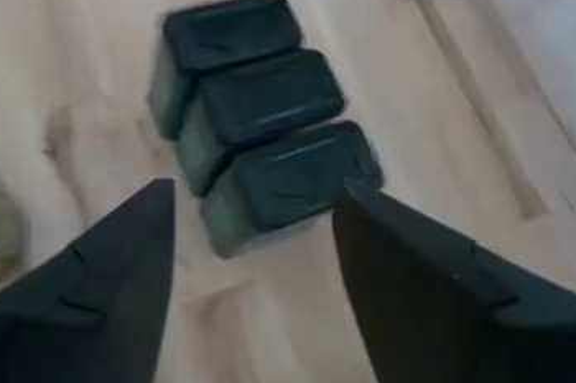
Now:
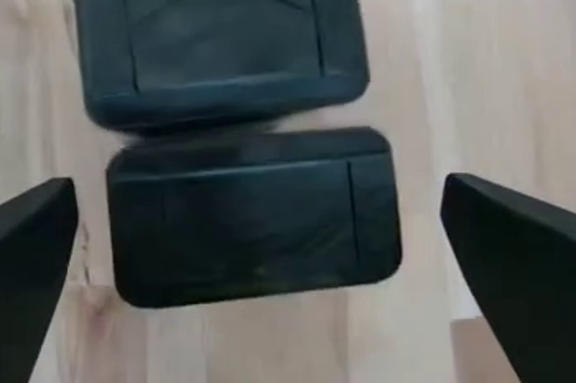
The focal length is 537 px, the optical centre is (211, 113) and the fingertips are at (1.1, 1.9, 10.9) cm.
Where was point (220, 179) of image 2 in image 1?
[288, 158]
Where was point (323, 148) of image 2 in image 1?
[330, 133]
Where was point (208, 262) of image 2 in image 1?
[295, 198]
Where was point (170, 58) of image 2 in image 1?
[253, 108]
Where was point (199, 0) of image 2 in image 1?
[257, 79]
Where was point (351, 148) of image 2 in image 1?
[343, 130]
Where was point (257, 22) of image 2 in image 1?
[288, 84]
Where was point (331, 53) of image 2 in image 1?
[325, 91]
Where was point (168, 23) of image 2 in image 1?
[248, 92]
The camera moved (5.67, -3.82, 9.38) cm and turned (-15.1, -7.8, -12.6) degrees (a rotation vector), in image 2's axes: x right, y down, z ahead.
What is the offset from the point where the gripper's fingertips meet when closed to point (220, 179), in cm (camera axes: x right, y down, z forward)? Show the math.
In image 1: (288, 158)
Lens distortion: small
Corrected for the turn = (288, 158) rotated by (15.1, 7.8, 12.6) degrees = (369, 40)
Shift in x = 369 - 220 = 149 px
Pixels from centre = 369 - 211 = 158 px
Depth = (focal length · move right - pixels from centre · move ahead) / shift = (537 · 5.67 - 158 · 9.38) / 149 = (3044.79 - 1482.04) / 149 = 1562.75 / 149 = 10.5 cm
Right of the camera = (x - centre x) · depth / focal length = (220 - 211) · 10.5 / 537 = 0.2 cm
Down from the camera = (y - centre y) · depth / focal length = (179 - 113) · 10.5 / 537 = 1.3 cm
Offset = (right, down, depth) - fingertips = (0.2, 1.3, 10.5) - (1.1, 1.9, 10.9) = (-0.9, -0.6, -0.4) cm
Is that point where the fingertips would close? yes
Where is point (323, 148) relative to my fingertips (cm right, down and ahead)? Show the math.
In image 1: (330, 133)
Lens distortion: small
Corrected for the turn = (330, 133) rotated by (15.1, 7.8, 12.6) degrees = (421, 24)
Shift in y = 24 - 148 = -124 px
Pixels from centre = 24 - 113 = -89 px
Depth = (focal length · move down - pixels from centre · move ahead) / shift = (537 · (-3.82) - (-89) · 9.38) / (-124) = (-2051.34 - (-834.82)) / (-124) = -1216.52 / (-124) = 9.8 cm
Right of the camera = (x - centre x) · depth / focal length = (323 - 211) · 9.8 / 537 = 2.0 cm
Down from the camera = (y - centre y) · depth / focal length = (148 - 113) · 9.8 / 537 = 0.6 cm
Offset = (right, down, depth) - fingertips = (2.0, 0.6, 9.8) - (1.1, 1.9, 10.9) = (0.9, -1.3, -1.1) cm
Is that point where the fingertips would close? maybe
